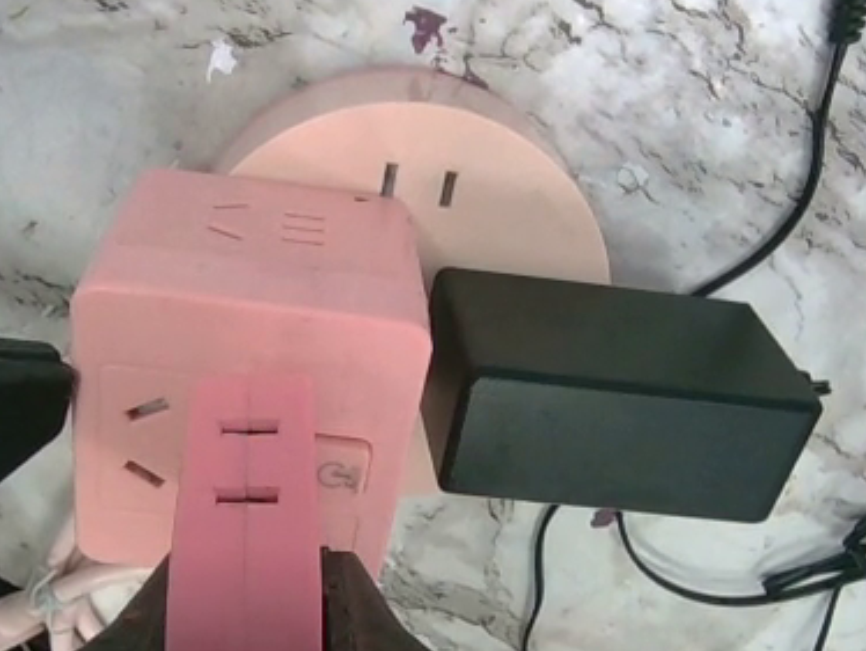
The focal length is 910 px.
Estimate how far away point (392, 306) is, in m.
0.149
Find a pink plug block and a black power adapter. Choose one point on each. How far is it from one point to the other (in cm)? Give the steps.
Pink plug block: pixel (223, 274), depth ≈ 15.0 cm
Black power adapter: pixel (573, 395), depth ≈ 16.7 cm
Gap in the image plane ≈ 6.6 cm
Depth gap = 16.7 - 15.0 = 1.7 cm
Distance = sqrt(gap in the image plane^2 + depth gap^2) = sqrt(6.6^2 + 1.7^2) = 6.8 cm
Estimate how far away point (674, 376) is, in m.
0.169
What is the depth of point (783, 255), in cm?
22.9
